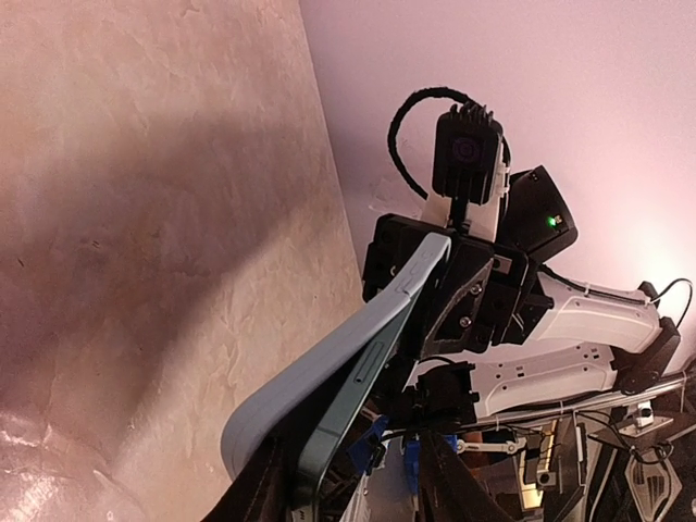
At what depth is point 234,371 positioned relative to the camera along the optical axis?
0.22m

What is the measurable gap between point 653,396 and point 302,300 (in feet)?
2.77

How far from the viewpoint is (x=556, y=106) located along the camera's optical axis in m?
0.52

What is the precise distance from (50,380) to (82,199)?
7.0 cm

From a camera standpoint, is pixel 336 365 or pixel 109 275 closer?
pixel 336 365

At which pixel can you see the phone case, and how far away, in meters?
[337, 370], 0.106 meters

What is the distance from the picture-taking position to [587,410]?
680 mm

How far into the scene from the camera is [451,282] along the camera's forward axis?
19.1 cm

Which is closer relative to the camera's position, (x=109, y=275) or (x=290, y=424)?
(x=290, y=424)

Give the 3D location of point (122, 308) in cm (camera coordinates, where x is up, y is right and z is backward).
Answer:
(-1.9, -9.5, -14.1)

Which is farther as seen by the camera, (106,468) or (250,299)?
(250,299)

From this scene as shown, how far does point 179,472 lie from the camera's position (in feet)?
0.50

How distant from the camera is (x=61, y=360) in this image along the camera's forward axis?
4.15 inches

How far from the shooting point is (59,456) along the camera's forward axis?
0.307ft

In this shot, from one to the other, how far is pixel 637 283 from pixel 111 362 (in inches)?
31.49

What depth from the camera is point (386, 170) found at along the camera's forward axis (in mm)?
608

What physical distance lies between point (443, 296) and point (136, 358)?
144mm

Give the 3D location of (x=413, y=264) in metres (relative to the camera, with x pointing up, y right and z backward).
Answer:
(-0.001, 0.027, -0.159)
